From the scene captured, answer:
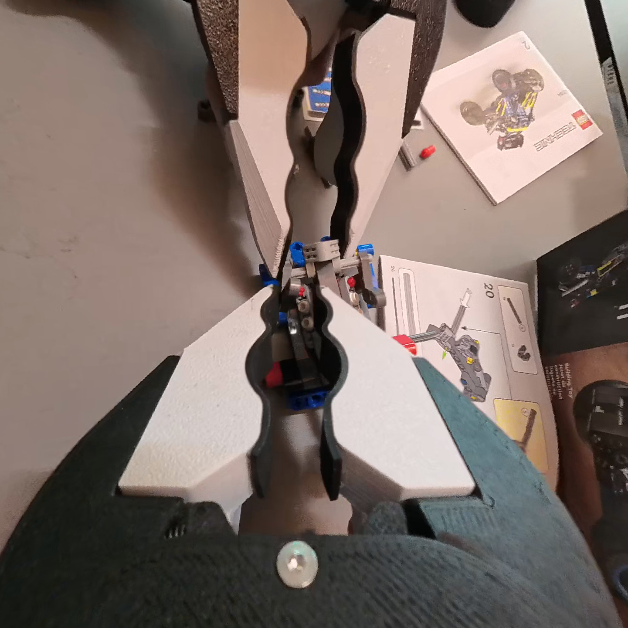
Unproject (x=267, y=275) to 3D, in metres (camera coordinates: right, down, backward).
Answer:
(-0.023, -0.018, -0.169)

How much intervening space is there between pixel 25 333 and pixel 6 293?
2.0cm

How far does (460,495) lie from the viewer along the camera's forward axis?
64 mm

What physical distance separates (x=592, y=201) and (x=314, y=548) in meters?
0.324

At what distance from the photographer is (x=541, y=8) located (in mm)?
321

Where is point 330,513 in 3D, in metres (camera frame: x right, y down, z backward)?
(0.007, 0.095, -0.165)

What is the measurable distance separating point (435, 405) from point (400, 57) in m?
0.136

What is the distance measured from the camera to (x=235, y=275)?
0.183 metres

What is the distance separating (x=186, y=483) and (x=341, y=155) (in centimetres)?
14.2

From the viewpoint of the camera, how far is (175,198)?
0.604 ft

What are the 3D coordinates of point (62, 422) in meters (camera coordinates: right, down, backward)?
(-0.108, 0.047, -0.143)

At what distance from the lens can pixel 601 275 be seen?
19.1cm

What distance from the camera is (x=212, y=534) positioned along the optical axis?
5.5 cm

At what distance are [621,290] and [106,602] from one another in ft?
0.743

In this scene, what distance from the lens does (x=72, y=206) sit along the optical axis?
167mm

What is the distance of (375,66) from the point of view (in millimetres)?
140

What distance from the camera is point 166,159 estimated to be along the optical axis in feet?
0.617

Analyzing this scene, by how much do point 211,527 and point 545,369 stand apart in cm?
22.0
